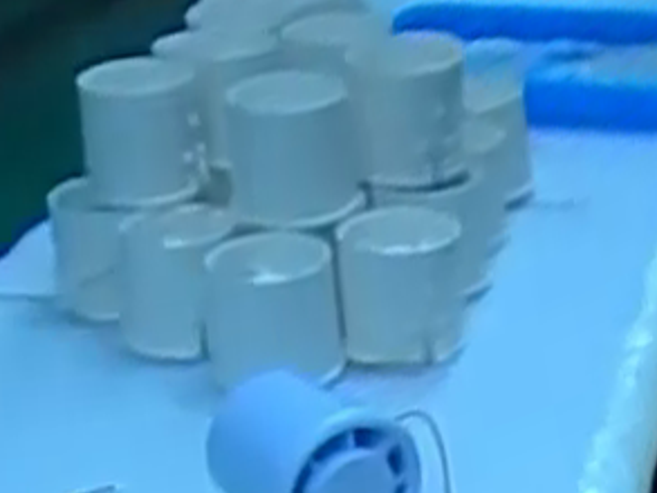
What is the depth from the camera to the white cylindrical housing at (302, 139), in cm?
70.8
